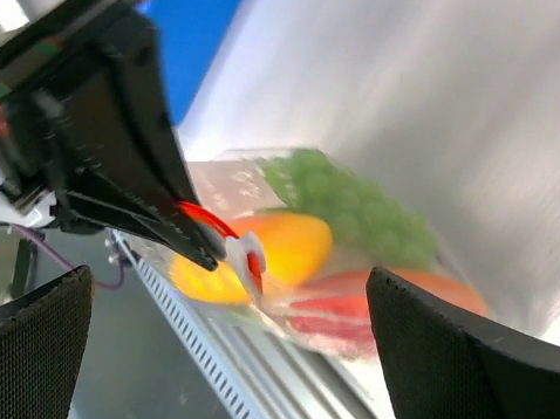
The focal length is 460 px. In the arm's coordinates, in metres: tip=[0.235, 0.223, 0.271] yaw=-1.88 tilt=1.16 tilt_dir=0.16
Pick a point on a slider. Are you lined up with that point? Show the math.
Slider: at (250, 259)
Going straight down, the gripper lands at: (484, 265)
Error right in the picture ≈ -0.043 m
Error up in the picture ≈ 0.006 m
Picture right, in the arm's axes = (cos(yaw), sin(yaw)) = (cos(-1.88), sin(-1.88)) = (-0.304, -0.953)
Picture up, in the arm's axes = (-sin(yaw), cos(yaw)) = (0.953, -0.304)
Move = error right × picture right + error up × picture up = -0.043 × (-0.304, -0.953) + 0.006 × (0.953, -0.304) = (0.019, 0.039) m
Target = tip + move = (0.235, 0.223) + (0.019, 0.039) = (0.254, 0.262) m
Distance to move = √(0.019² + 0.039²) = 0.043 m
Lined up (within 0.02 m)? 0.043 ≥ 0.02, so no
